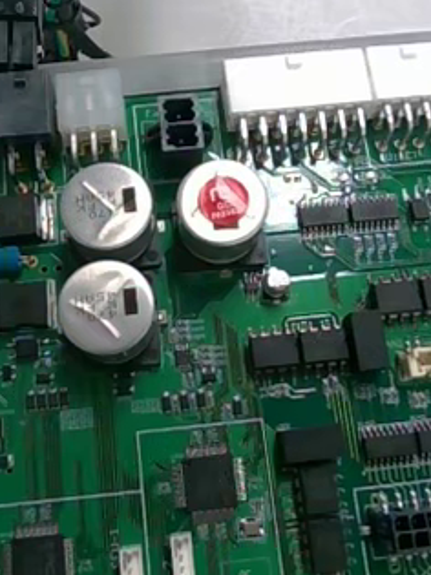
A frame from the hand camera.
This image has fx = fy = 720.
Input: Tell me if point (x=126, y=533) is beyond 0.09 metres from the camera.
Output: yes
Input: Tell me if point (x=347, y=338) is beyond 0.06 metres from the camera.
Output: yes
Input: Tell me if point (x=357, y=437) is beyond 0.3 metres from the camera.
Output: no
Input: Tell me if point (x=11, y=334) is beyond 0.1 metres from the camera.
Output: yes
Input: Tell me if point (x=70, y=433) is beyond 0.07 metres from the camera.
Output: yes
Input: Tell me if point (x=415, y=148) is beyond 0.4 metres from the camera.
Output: no
